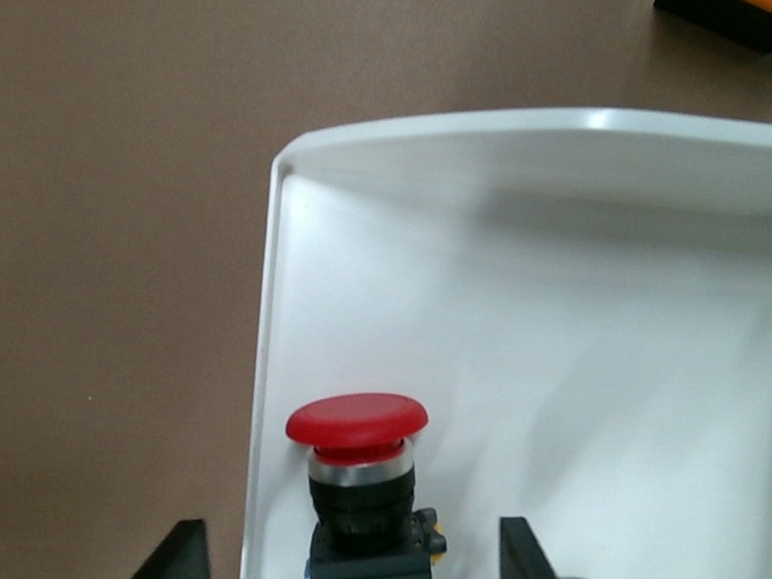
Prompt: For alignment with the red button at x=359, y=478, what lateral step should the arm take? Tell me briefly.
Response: I'd say 0.003 meters right.

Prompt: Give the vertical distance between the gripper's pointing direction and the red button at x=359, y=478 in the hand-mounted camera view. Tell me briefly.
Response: Jog 0.026 meters up.

